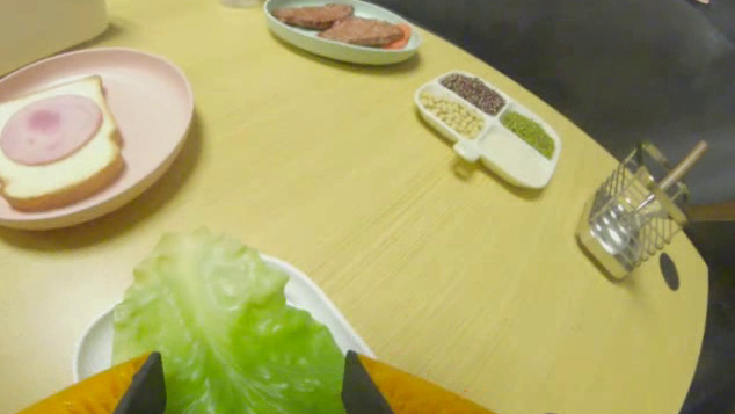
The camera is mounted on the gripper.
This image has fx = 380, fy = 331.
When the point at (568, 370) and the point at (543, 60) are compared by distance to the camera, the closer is the point at (568, 370).
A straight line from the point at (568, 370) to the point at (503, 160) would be 21.6 cm long.
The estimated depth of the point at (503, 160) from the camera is 34.0 cm.
